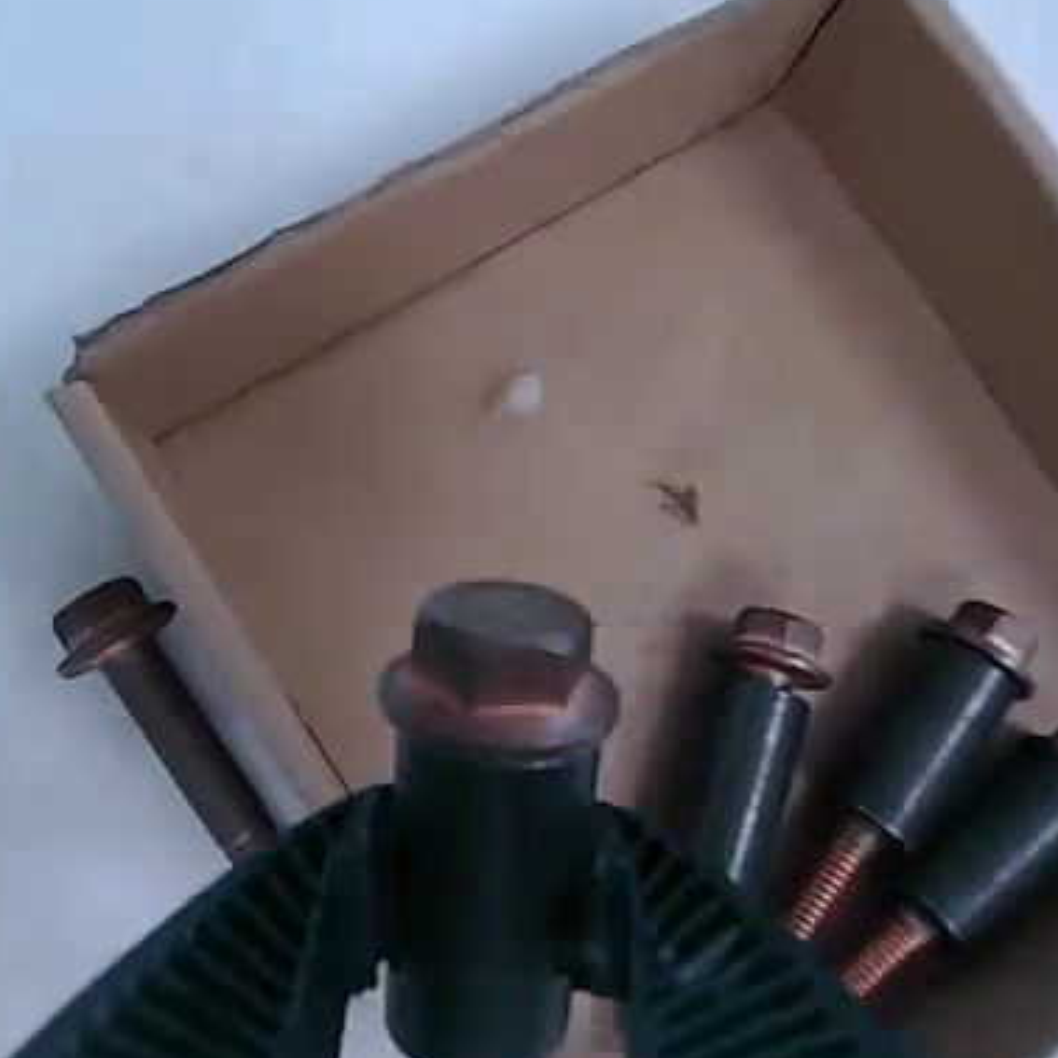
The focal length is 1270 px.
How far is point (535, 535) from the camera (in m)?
0.24
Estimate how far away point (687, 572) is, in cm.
24.2
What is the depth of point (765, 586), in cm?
24.4
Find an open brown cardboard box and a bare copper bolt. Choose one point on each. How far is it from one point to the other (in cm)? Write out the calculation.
Open brown cardboard box: at (446, 219), depth ≈ 21.9 cm
Bare copper bolt: at (166, 726), depth ≈ 21.6 cm
Difference across the image ≈ 9.9 cm
Depth difference = 21.9 - 21.6 = 0.3 cm
Distance = sqrt(difference across the image^2 + depth difference^2) = sqrt(9.9^2 + 0.3^2) = 9.9 cm
